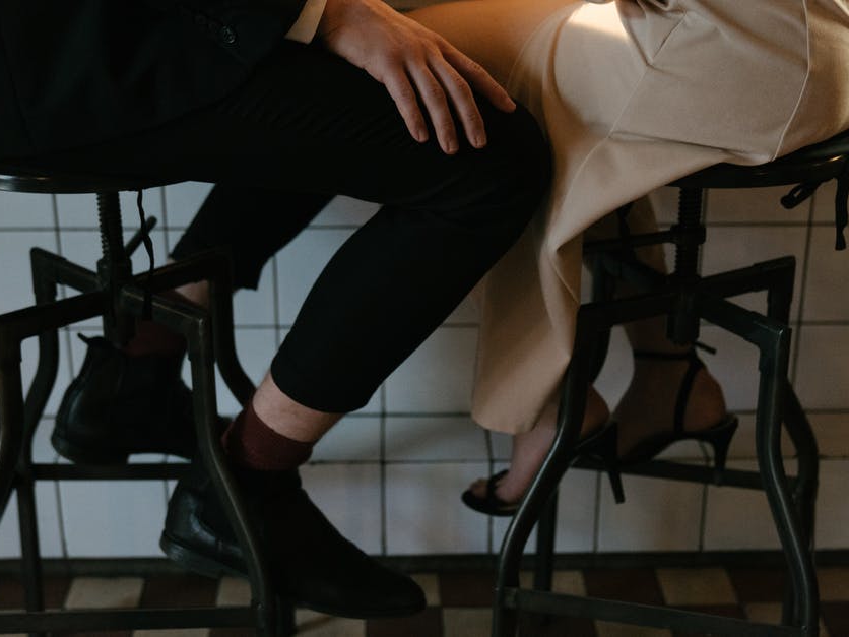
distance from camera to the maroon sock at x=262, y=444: 1.95 m
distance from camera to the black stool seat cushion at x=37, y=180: 1.82 m
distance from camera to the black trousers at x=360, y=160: 1.80 m
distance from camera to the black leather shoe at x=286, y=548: 1.98 m
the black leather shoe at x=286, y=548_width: 0.11 m
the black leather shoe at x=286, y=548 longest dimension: 0.30 m
